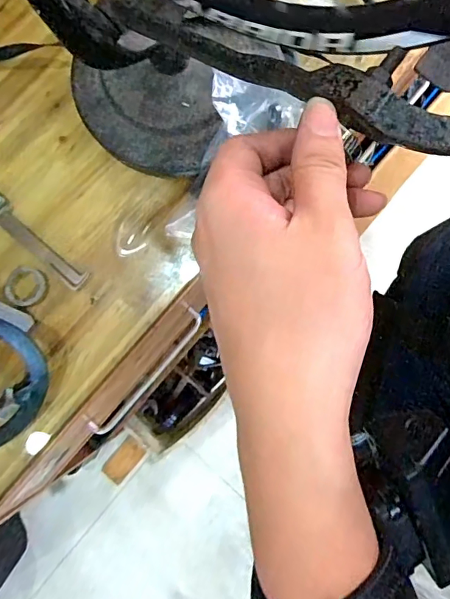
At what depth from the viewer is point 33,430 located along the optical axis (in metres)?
0.602

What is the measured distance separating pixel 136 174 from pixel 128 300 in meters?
0.150

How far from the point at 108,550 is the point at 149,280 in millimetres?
1103

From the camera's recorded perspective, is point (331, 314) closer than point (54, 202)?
Yes

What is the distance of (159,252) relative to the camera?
22.80 inches

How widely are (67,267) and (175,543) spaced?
1.086m

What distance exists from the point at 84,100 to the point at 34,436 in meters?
0.391

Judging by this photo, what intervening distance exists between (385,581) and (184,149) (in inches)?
18.18

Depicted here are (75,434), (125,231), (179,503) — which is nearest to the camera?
(125,231)

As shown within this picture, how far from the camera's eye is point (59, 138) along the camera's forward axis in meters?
0.597

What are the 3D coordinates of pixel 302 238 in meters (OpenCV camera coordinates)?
(0.028, -0.022, 0.168)

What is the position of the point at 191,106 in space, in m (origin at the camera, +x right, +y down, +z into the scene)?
(-0.038, -0.218, 0.522)

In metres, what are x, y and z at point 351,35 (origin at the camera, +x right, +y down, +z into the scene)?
(0.065, -0.137, 0.228)

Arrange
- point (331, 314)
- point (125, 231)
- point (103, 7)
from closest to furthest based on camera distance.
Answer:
point (331, 314) → point (103, 7) → point (125, 231)

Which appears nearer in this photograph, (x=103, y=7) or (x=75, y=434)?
(x=103, y=7)

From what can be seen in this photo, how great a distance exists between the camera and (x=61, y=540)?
145.3 centimetres

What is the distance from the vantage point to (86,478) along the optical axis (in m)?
1.445

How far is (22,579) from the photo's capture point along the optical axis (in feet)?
4.797

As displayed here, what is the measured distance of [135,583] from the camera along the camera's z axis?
1.423 meters

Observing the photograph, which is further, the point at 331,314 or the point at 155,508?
the point at 155,508

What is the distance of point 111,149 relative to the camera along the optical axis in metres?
0.558

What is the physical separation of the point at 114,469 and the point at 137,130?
1090 mm

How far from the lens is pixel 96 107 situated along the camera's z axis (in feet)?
1.822
